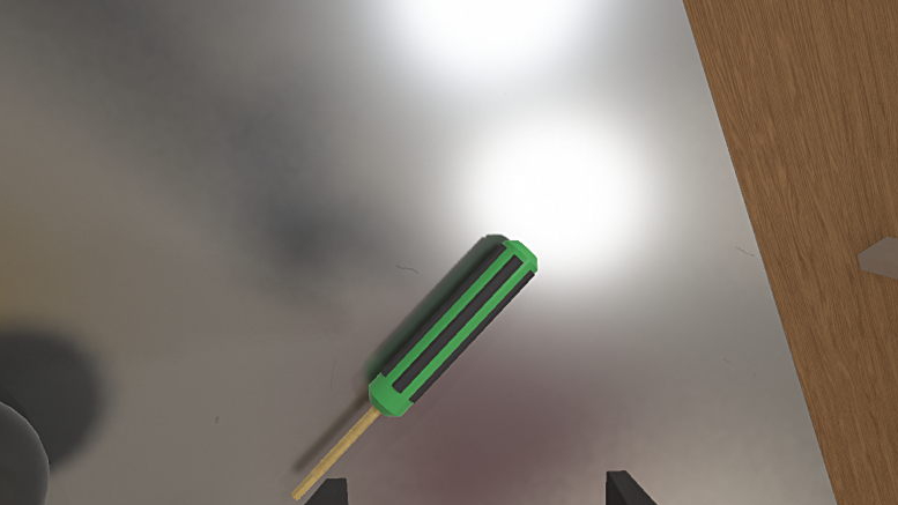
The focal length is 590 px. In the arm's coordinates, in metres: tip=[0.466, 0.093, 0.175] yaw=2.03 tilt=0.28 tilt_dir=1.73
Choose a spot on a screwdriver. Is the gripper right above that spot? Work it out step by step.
Screwdriver: pixel (439, 342)
Where the gripper would land: (412, 355)
Offset right in the picture ≈ 0.009 m
Offset up in the picture ≈ 0.005 m
Picture right, in the arm's axes = (cos(yaw), sin(yaw)) = (cos(2.03), sin(2.03)) = (-0.443, 0.896)
Picture up, in the arm's axes = (-sin(yaw), cos(yaw)) = (-0.896, -0.443)
Move = offset right × picture right + offset up × picture up = 0.009 × (-0.443, 0.896) + 0.005 × (-0.896, -0.443) = (-0.008, 0.006) m
New position = tip + move = (0.466, 0.093) + (-0.008, 0.006) = (0.458, 0.099) m
Distance to move = √((-0.008)² + 0.006²) = 0.010 m
Lined up (within 0.02 m)? 0.010 < 0.02, so yes
